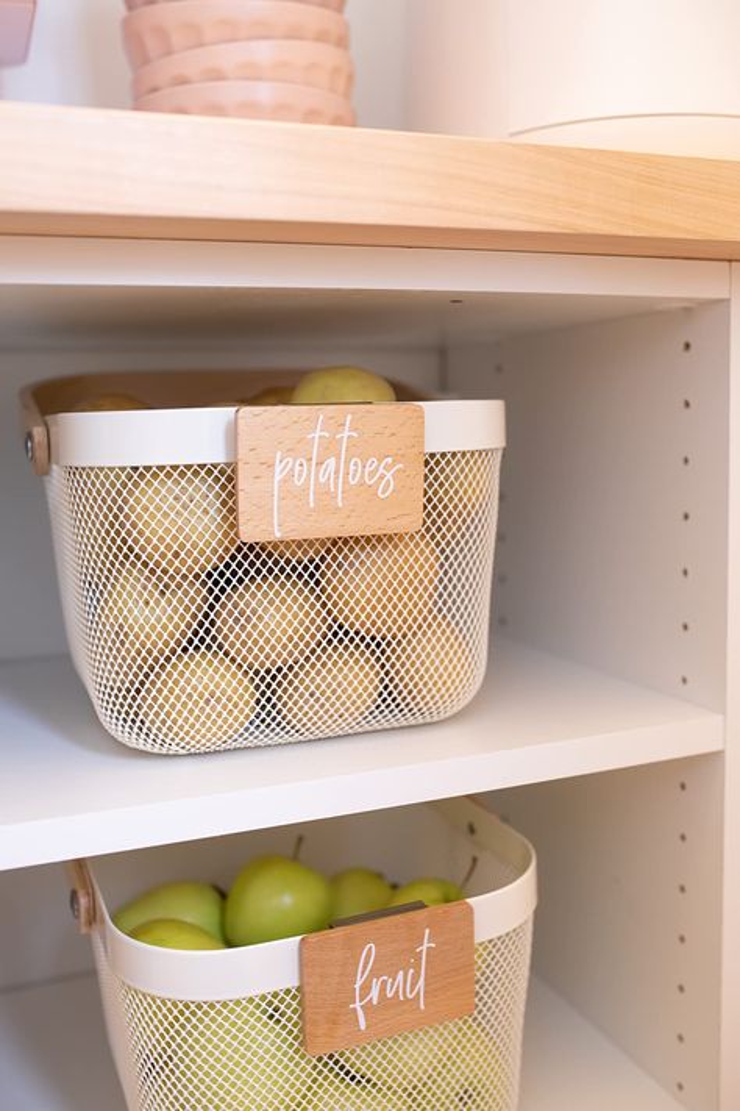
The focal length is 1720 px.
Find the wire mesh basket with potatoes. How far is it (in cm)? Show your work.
Pixel: (267, 597)
Opposite edges: (52, 513), (487, 639)
Span in the image = sqrt((487 - 52)**2 + (639 - 513)**2) = 453 px
Real span ~ 25.1 cm
Distance from the camera = focal length * real span / span in the image = 1720 * 25.1 / 453 = 95.3 cm
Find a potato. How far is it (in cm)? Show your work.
Pixel: (197, 702)
Opposite edges: (139, 713), (255, 691)
Span in the image = sqrt((255 - 139)**2 + (713 - 691)**2) = 118 px
Real span ~ 6.4 cm
Distance from the camera = focal length * real span / span in the image = 1720 * 6.4 / 118 = 93.3 cm
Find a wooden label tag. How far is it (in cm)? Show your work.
Pixel: (330, 471)
Opposite edges: (236, 477), (423, 464)
Span in the image = sqrt((423 - 236)**2 + (477 - 464)**2) = 187 px
Real span ~ 9.9 cm
Distance from the camera = focal length * real span / span in the image = 1720 * 9.9 / 187 = 91.1 cm
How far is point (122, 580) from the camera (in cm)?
93.5
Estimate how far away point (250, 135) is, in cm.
82.1
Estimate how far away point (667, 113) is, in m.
0.958
